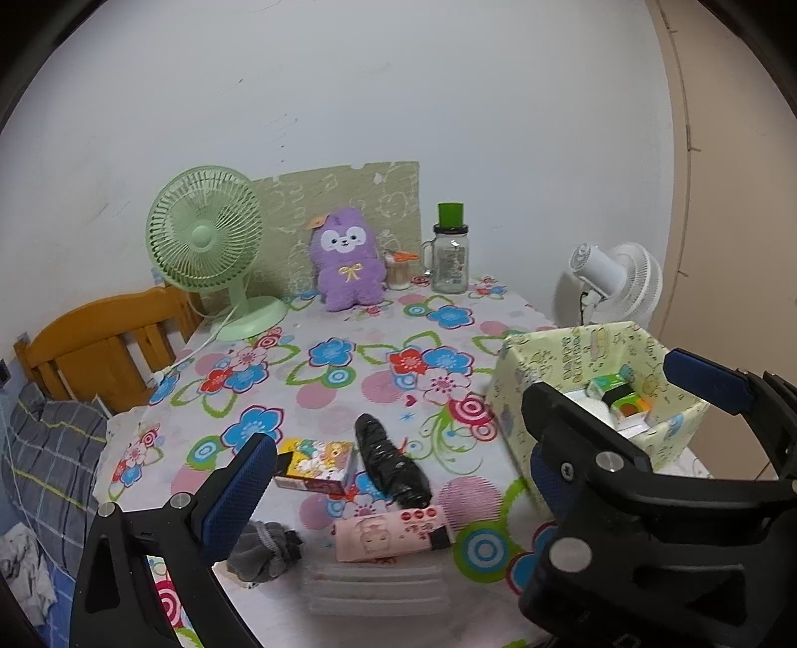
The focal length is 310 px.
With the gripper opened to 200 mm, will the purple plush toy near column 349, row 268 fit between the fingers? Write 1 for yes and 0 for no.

1

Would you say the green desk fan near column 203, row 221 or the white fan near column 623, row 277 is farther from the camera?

The white fan.

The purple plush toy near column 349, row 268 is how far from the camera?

Around 572 mm.

